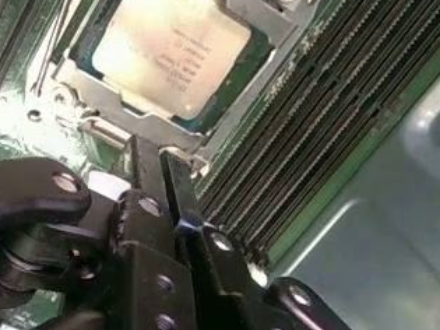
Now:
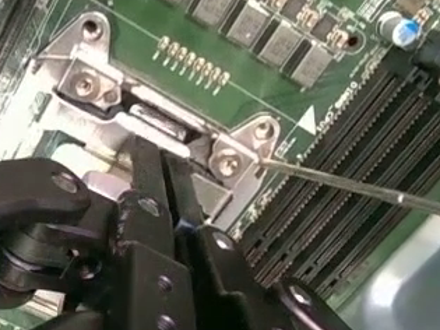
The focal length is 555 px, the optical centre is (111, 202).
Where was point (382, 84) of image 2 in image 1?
out of view
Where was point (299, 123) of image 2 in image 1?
out of view
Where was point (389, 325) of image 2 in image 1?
[426, 145]
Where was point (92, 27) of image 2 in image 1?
out of view
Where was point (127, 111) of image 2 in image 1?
out of view
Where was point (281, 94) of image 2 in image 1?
out of view
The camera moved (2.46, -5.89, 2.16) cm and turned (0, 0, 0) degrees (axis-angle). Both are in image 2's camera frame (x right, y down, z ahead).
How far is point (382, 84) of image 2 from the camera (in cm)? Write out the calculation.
Match in image 1: out of view, so can't triangulate
Estimated depth: about 14.9 cm
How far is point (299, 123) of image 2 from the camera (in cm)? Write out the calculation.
Match in image 1: out of view, so can't triangulate
Estimated depth: about 15.9 cm
